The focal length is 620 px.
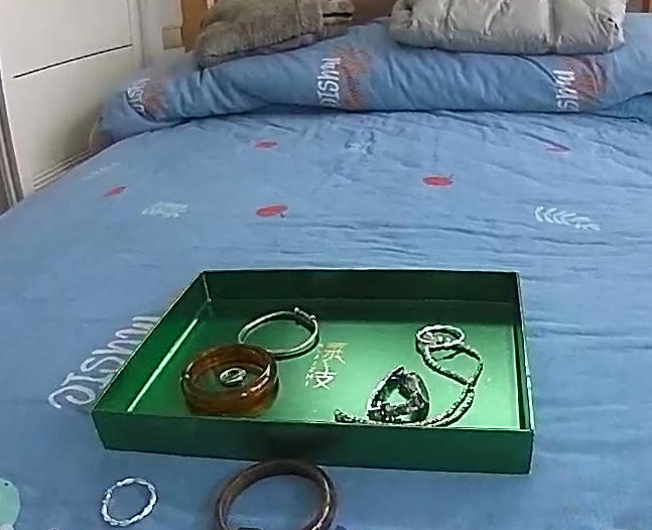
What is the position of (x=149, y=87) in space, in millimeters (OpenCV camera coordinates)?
(-474, -480, 1564)

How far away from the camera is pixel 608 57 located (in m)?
1.275

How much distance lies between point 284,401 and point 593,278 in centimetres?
34.2

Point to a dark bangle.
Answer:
(278, 503)

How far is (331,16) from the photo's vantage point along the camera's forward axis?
1.513 metres

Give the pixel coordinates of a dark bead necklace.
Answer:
[419, 392]

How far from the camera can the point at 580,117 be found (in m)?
1.317

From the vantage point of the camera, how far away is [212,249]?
2.423 ft

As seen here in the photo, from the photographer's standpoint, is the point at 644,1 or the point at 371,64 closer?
the point at 371,64

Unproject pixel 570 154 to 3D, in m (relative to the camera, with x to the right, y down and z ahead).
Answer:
(0.428, -0.210, 1.044)

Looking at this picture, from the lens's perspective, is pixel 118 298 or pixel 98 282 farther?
pixel 98 282

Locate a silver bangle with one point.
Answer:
(280, 332)

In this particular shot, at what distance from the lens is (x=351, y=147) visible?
3.810ft

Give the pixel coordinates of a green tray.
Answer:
(308,449)

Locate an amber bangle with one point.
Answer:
(230,382)

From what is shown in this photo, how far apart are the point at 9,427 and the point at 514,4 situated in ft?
4.305

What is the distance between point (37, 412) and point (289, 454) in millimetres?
240

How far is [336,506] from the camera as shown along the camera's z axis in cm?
33.9

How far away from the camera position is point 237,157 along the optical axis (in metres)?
1.163

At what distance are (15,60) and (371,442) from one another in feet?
5.397

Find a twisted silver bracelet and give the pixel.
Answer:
(129, 500)

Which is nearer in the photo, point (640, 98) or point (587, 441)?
point (587, 441)

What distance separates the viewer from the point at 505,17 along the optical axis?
130.3 cm
